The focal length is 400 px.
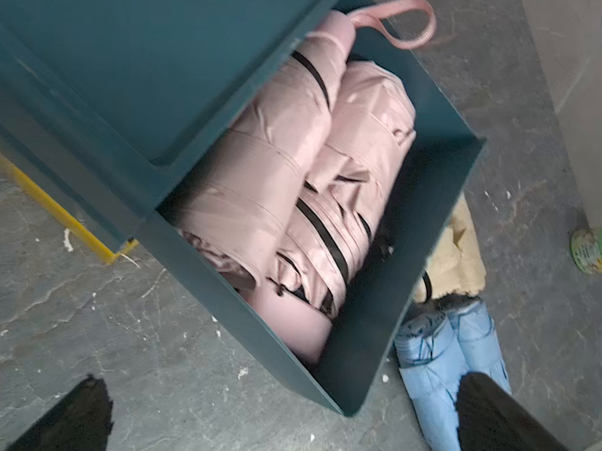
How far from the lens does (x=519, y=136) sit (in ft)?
2.133

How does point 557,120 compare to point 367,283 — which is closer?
point 367,283

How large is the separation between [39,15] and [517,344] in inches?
23.90

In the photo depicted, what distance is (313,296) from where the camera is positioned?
22.3 cm

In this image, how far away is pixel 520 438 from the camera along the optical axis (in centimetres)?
7.9

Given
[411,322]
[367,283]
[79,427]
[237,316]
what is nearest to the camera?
[79,427]

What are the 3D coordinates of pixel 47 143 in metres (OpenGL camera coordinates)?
(-0.099, 0.030, -0.150)

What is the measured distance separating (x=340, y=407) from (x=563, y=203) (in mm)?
637

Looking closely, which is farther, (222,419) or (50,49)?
(222,419)

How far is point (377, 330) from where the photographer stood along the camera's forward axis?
0.213 metres

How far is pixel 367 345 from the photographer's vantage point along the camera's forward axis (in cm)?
21.0

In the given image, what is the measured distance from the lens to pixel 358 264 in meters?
0.234

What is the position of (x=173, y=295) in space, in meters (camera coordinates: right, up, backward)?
(-0.113, -0.056, -0.361)

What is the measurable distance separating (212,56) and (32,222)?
24.0 centimetres

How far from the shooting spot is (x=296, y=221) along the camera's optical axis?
214 mm

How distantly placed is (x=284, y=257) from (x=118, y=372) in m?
0.204

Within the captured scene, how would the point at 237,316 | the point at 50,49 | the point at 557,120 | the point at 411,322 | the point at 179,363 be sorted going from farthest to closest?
the point at 557,120
the point at 411,322
the point at 179,363
the point at 237,316
the point at 50,49

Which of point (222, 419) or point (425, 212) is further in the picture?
point (222, 419)

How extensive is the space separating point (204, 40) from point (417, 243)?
0.153 m

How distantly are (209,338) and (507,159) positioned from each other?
0.509m

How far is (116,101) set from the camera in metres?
0.147

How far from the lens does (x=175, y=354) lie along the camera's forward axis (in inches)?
14.00

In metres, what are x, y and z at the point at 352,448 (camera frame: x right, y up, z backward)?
(0.049, -0.200, -0.424)
